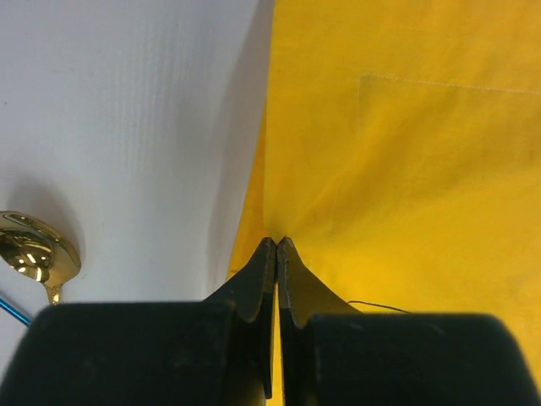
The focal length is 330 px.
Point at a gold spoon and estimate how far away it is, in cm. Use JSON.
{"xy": [35, 249], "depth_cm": 17.7}
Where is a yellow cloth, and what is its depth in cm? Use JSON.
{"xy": [399, 179], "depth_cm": 18.0}
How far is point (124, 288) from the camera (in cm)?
21.6
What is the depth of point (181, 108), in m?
0.168
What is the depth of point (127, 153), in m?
0.177
